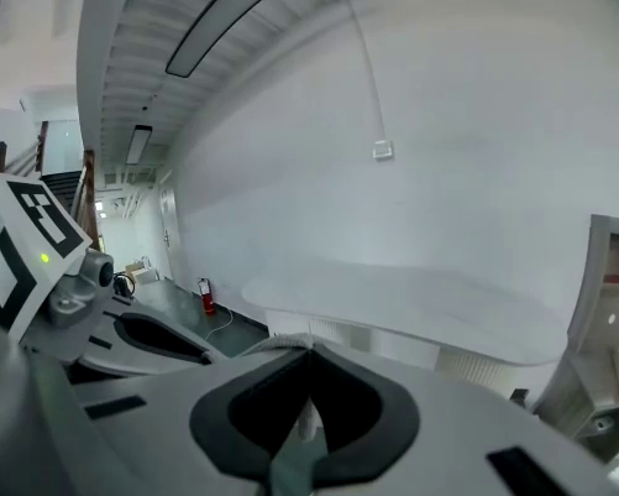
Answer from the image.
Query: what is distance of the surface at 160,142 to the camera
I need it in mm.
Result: roughly 2183 millimetres
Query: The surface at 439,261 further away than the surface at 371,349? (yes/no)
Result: no
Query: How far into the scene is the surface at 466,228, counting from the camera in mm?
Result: roughly 719 millimetres
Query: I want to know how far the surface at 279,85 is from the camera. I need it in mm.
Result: roughly 1106 millimetres
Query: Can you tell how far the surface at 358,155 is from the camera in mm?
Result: roughly 938 millimetres
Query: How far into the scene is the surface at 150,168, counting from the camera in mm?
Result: roughly 2844 millimetres
